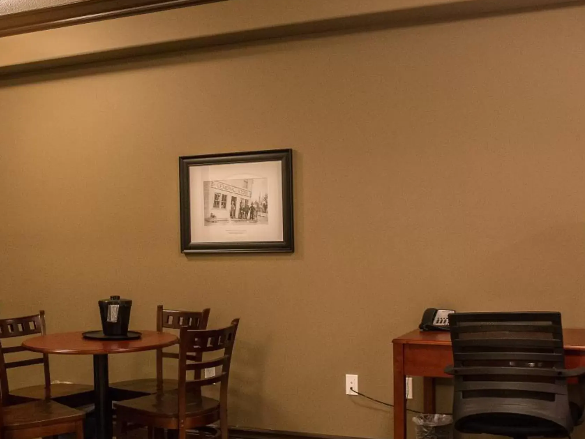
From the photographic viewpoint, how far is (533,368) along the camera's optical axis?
11.4ft

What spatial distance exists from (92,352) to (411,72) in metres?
2.29

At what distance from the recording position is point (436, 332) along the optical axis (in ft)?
13.7

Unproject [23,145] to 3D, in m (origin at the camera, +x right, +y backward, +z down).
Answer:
(-1.87, -5.64, -0.52)

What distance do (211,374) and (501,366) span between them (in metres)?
2.04

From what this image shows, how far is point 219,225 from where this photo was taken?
16.6ft

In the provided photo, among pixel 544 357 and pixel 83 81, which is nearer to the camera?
pixel 544 357

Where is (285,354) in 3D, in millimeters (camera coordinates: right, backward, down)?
(-43, -4879, 795)

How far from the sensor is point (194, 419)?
12.8 ft

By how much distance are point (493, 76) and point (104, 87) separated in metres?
2.48

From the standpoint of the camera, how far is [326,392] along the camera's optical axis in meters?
4.77

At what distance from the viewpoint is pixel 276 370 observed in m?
4.90

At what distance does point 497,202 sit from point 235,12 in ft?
5.96

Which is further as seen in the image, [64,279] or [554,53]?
[64,279]

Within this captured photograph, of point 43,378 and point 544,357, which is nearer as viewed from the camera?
point 544,357

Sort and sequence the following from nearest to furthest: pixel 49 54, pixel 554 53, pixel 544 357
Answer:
1. pixel 544 357
2. pixel 554 53
3. pixel 49 54

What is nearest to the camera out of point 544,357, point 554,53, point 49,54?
point 544,357

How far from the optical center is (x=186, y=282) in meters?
5.16

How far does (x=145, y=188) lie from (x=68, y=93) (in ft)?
2.97

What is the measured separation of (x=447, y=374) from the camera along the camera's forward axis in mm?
3667

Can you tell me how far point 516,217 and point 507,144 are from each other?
0.38m

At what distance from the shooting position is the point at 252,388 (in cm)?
495

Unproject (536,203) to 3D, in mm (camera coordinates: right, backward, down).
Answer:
(1246, -4369, -80)
